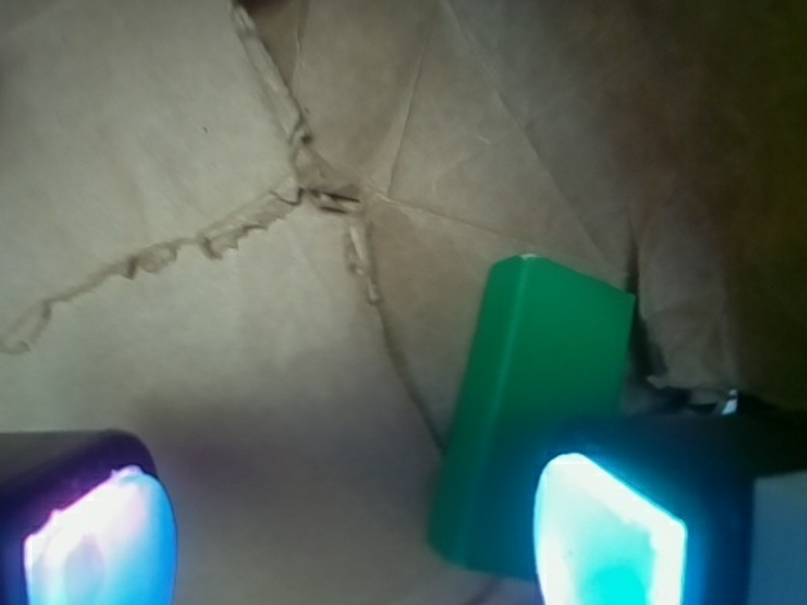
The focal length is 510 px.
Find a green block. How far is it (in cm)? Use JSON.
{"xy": [548, 356], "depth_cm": 10.3}
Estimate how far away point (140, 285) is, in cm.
11.3
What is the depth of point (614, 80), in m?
0.122
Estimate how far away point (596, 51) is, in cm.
12.2
